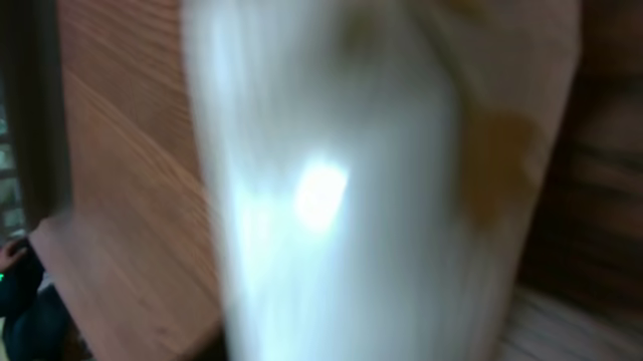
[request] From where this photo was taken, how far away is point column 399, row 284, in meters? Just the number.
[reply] 0.119
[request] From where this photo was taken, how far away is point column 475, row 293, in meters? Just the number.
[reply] 0.104
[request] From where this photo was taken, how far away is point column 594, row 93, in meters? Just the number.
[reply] 0.074
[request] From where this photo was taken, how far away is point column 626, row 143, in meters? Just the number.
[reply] 0.073
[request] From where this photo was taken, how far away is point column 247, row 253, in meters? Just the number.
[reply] 0.175
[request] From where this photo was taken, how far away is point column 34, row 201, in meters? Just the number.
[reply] 0.325
